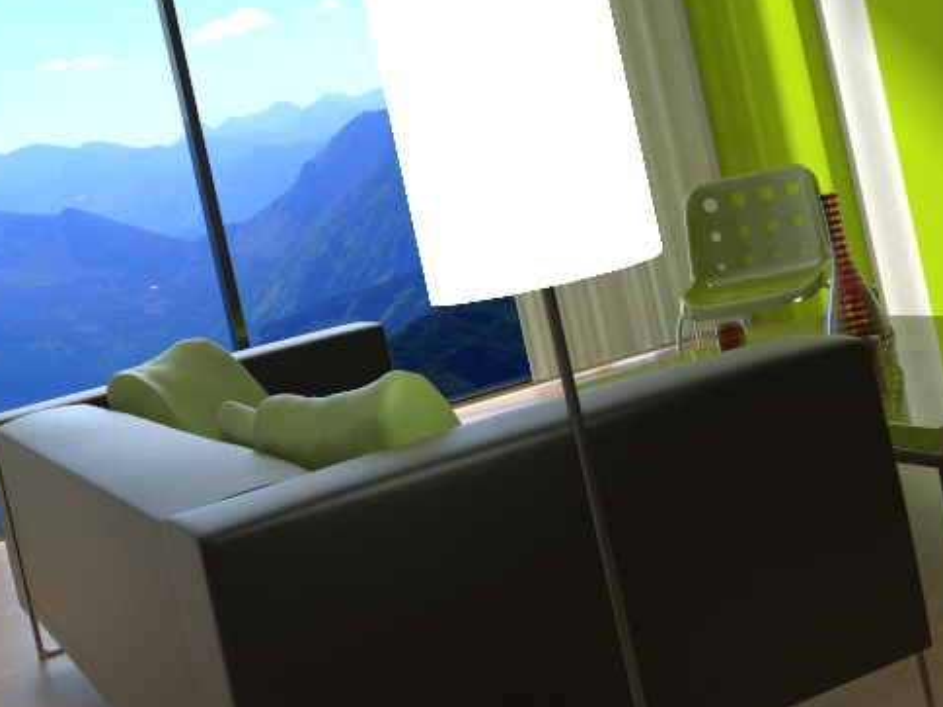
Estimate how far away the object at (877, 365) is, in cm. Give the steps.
Endpoints: (869, 334), (889, 396)
Physical size ≈ 13.3 cm
Size in the image = √((889 - 869)² + (396 - 334)²) = 65 px
Focal length ≈ 1730 px
Depth = focal length · physical size / size in the image = 1730 · 13.3 / 65 = 354.0 cm
